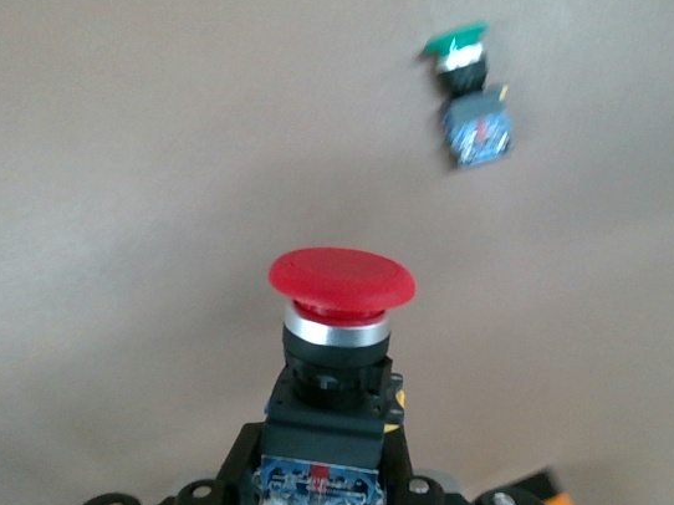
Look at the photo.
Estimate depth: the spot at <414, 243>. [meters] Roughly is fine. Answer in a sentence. The camera is separated from the spot at <414, 243> by 0.34m.
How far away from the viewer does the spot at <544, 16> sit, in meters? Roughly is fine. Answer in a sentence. The spot at <544, 16> lies at roughly 0.30m from the camera.
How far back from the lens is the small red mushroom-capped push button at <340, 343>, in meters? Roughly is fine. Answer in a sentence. The small red mushroom-capped push button at <340, 343> is at a depth of 0.13m.
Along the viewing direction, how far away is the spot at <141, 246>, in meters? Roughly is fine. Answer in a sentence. Seen from the camera, the spot at <141, 246> lies at a depth of 0.36m.
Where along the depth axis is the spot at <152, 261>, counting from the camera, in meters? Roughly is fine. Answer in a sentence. The spot at <152, 261> sits 0.36m from the camera.
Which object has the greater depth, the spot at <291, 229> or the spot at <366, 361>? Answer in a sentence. Out of the spot at <291, 229> and the spot at <366, 361>, the one further from the camera is the spot at <291, 229>.
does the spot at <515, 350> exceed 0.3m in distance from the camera Yes
